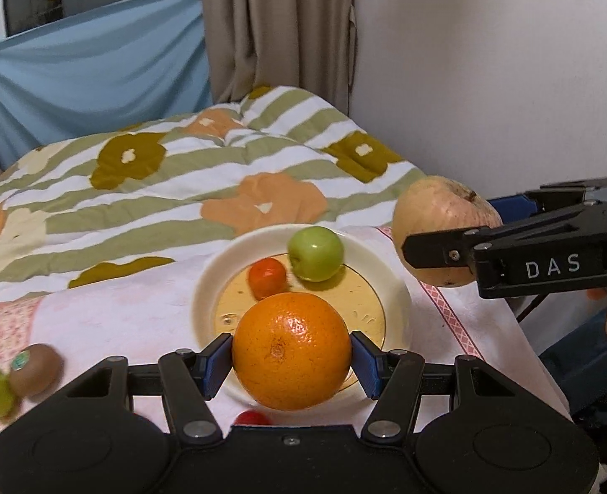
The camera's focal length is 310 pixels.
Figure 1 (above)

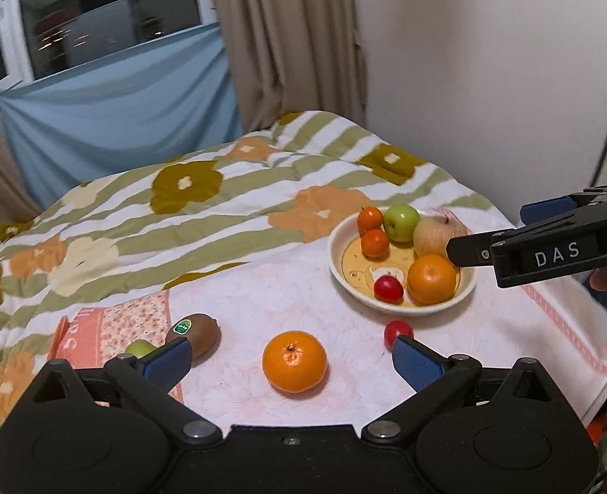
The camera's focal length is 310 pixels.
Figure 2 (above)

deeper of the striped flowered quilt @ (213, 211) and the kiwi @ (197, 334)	striped flowered quilt
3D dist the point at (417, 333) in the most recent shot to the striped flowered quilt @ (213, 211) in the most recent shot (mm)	684
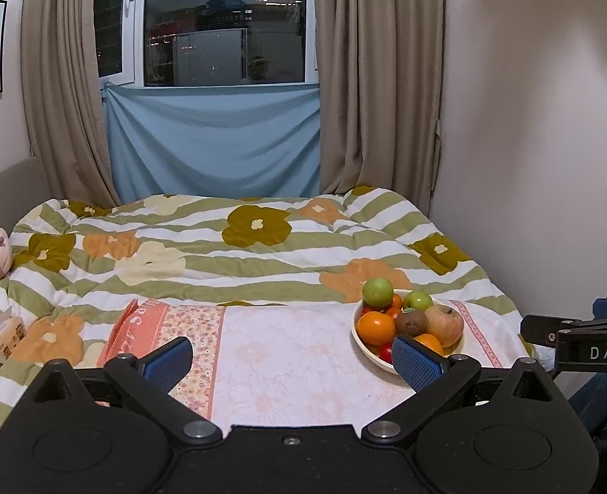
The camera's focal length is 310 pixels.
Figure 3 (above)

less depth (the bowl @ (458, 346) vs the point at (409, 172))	bowl @ (458, 346)
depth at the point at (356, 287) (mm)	905
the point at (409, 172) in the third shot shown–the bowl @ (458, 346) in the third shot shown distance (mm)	1298
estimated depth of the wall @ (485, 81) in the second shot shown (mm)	799
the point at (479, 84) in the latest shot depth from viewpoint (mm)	1075
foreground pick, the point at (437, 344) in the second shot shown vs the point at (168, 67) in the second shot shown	point at (437, 344) in the second shot shown
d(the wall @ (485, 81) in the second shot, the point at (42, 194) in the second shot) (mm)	1933
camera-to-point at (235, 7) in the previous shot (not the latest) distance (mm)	951
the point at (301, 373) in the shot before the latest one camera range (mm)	260
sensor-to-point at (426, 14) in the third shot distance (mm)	1149
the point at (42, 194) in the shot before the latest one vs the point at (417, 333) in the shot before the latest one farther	point at (42, 194) in the shot before the latest one
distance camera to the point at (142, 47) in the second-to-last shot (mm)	1056
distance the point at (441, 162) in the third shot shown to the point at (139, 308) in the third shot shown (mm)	1518
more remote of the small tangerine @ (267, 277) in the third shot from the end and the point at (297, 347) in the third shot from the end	small tangerine @ (267, 277) in the third shot from the end
